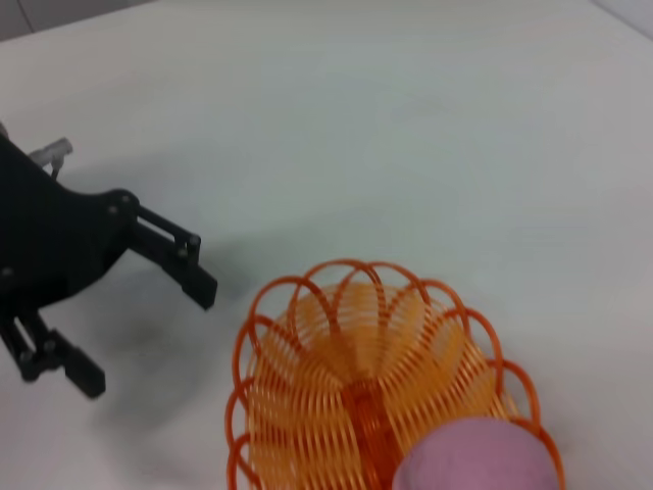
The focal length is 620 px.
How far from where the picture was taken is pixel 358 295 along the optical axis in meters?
0.321

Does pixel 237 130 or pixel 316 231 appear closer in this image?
pixel 316 231

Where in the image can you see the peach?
(474,460)

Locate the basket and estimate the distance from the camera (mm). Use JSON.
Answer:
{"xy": [347, 348], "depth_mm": 316}

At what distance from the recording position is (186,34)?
62.0 centimetres

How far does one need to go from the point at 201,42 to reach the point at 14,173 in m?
0.385

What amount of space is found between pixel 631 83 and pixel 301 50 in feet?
0.911

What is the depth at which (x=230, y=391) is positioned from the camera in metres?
0.322

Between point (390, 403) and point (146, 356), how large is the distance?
0.139 m

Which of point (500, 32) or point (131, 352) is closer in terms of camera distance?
point (131, 352)

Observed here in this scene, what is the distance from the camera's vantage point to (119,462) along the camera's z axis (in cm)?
30.0

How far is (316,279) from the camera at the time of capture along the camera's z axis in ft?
1.188

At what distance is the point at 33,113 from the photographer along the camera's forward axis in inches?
21.45

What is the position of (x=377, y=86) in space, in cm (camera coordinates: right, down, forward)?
(3.6, -13.2, 51.1)

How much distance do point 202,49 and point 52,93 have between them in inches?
5.58

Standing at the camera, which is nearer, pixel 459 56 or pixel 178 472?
pixel 178 472

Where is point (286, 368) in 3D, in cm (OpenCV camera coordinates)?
(-2.3, 6.0, 30.5)

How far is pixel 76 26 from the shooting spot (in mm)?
664

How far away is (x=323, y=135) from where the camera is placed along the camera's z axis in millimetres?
471
